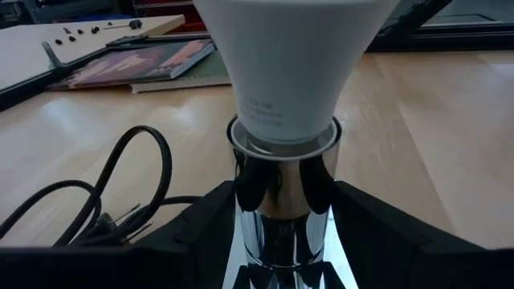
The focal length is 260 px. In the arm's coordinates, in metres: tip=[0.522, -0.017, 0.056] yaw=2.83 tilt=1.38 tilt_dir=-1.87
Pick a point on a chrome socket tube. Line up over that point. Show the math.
Chrome socket tube: pixel (249, 209)
Where the gripper would land: (283, 264)
Gap right in the image ≈ -0.014 m
Gap up in the image ≈ -0.011 m (as if seen from straight overhead; perspective puts the point's pixel above the landing spot)
Image right, in the arm's axes = (cos(yaw), sin(yaw)) = (cos(2.83), sin(2.83)) = (-0.952, 0.307)
Image up, in the arm's axes = (-sin(yaw), cos(yaw)) = (-0.307, -0.952)
Move = gap right * image right + gap up * image up = -0.014 * (-0.952, 0.307) + (-0.011) * (-0.307, -0.952) = (0.017, 0.006) m
Goal = tip + move = (0.522, -0.017) + (0.017, 0.006) = (0.539, -0.011) m
Distance to move = sqrt(0.017^2 + 0.006^2) = 0.018 m
Lined up before the move (within 0.02 m)? 0.018 < 0.02, so yes
